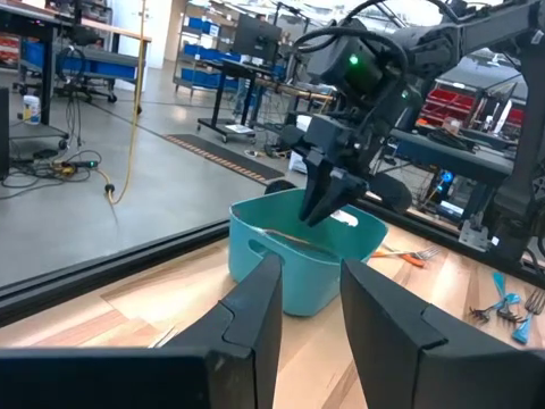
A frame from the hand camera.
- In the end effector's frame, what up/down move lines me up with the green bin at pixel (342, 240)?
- Down 17.3 cm.
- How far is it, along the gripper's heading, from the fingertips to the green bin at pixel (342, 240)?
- 39.6 cm.
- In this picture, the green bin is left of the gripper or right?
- Right.
